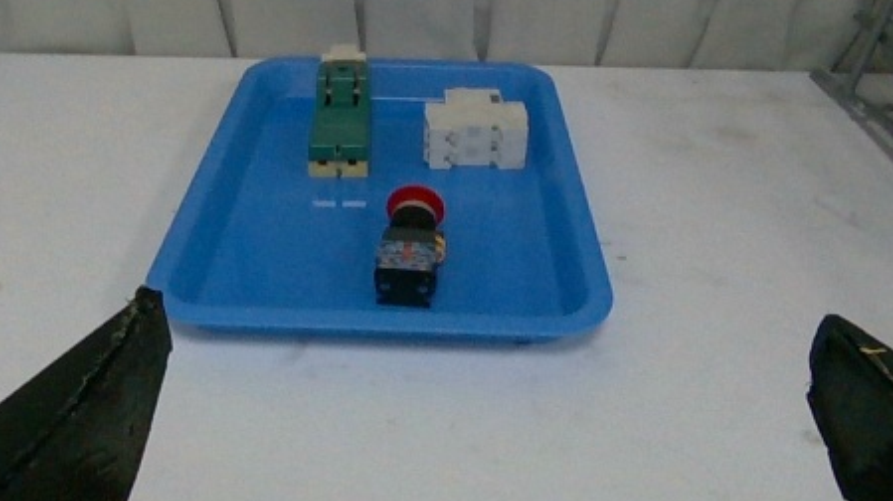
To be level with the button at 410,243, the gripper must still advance thirty-one centimetres.
